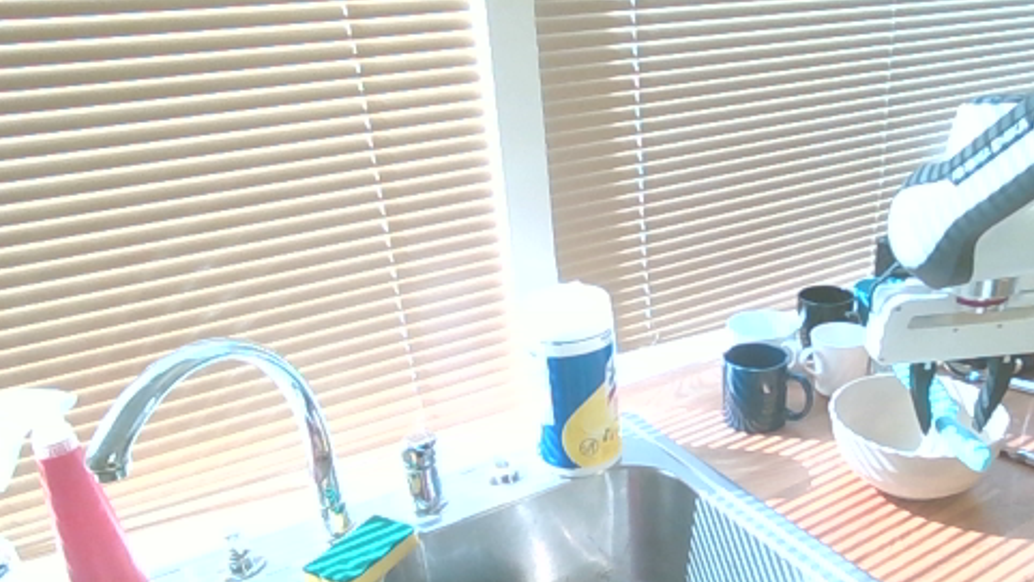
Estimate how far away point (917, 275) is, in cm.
67.2
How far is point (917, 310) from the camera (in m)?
0.808
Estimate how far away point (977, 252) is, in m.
0.639
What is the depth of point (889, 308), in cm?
80.6
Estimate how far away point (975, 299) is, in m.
0.781
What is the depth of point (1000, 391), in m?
0.867
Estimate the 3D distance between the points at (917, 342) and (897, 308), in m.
0.046
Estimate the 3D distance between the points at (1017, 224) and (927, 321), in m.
0.188
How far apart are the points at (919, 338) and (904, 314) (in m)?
0.032
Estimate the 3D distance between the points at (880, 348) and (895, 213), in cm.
18.7
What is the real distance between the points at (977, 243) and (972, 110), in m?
0.157
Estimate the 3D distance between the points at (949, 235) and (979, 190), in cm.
4.6
